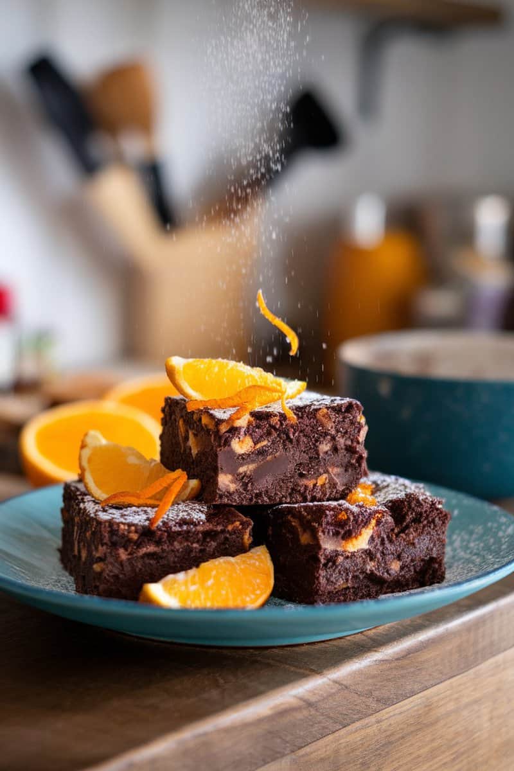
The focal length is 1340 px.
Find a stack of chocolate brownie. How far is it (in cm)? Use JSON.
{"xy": [268, 509], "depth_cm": 47.7}
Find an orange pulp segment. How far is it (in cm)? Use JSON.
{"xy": [216, 583], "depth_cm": 43.2}
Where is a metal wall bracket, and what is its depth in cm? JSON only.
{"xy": [378, 55], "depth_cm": 139.3}
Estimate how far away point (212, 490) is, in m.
0.469
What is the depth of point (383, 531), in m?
0.467
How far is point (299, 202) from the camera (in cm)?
134.4
